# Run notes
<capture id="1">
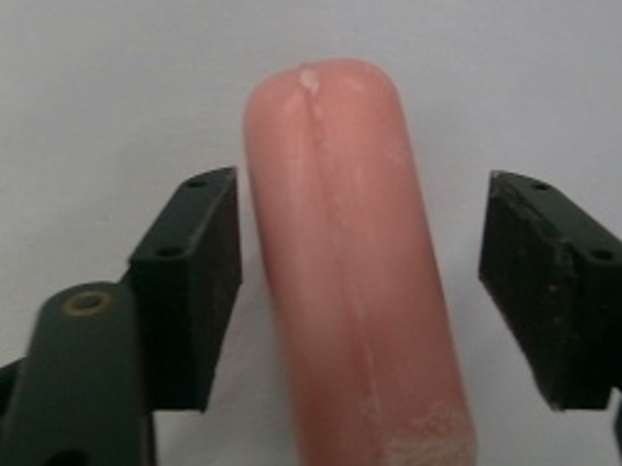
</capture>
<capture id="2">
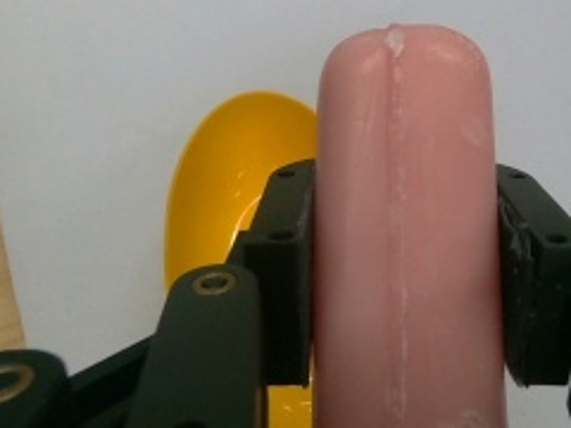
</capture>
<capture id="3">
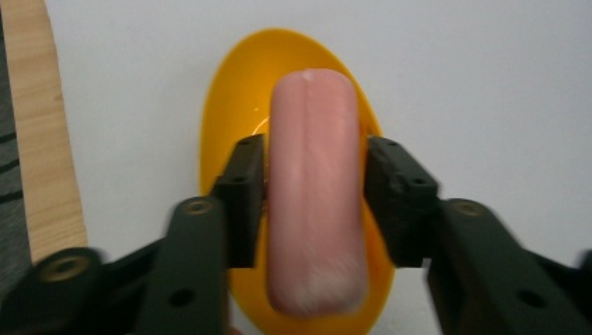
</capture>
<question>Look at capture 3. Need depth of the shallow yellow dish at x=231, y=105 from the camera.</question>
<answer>About 13.1 centimetres.</answer>
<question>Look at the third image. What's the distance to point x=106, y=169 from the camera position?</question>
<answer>About 17.0 centimetres.</answer>
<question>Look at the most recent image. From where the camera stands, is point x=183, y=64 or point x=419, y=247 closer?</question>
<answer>Point x=419, y=247.</answer>
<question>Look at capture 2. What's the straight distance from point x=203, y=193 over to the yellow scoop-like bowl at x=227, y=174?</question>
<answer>About 1.2 centimetres.</answer>
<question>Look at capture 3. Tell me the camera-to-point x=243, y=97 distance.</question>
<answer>About 13.6 centimetres.</answer>
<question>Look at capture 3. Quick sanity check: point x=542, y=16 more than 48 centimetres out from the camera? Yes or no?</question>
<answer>No.</answer>
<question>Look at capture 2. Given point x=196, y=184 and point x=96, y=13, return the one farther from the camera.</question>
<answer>Point x=96, y=13.</answer>
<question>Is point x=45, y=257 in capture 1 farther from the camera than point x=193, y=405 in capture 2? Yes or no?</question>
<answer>Yes.</answer>
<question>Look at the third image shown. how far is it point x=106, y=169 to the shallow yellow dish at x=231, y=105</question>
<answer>About 9.2 centimetres.</answer>
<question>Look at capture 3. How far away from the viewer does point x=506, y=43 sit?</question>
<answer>About 20.3 centimetres.</answer>
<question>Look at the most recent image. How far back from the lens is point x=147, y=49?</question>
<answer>About 19.1 centimetres.</answer>
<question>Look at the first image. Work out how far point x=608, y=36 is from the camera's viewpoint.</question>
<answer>About 15.7 centimetres.</answer>
